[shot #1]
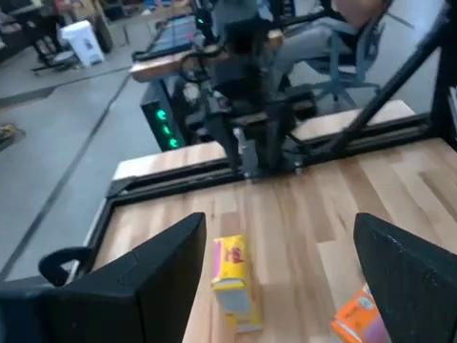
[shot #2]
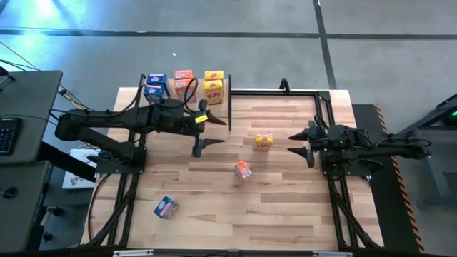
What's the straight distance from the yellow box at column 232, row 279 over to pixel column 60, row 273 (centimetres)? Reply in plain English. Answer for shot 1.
Approximately 42.0 centimetres.
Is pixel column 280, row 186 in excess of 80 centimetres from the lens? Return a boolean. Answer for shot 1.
False
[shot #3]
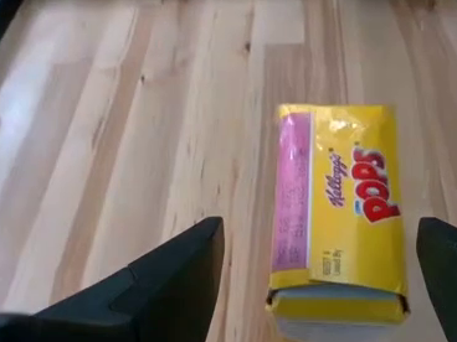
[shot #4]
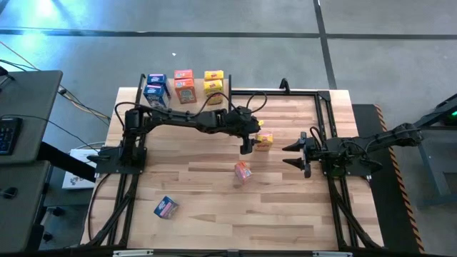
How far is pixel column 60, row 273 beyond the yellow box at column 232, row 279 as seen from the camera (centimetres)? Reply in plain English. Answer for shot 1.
26.0 centimetres more distance.
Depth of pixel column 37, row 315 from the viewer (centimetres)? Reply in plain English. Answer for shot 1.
I'd estimate 3.8 centimetres.
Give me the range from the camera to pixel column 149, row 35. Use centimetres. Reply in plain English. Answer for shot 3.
Estimated at 36.8 centimetres.
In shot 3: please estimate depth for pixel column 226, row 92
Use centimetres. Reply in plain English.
Roughly 31.6 centimetres from the viewpoint.
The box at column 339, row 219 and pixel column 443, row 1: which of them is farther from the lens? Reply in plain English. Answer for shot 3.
Pixel column 443, row 1 is further away.
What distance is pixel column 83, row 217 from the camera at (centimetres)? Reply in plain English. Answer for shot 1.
Its depth is about 223.1 centimetres.
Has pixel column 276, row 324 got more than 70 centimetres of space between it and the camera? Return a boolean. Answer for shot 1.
False
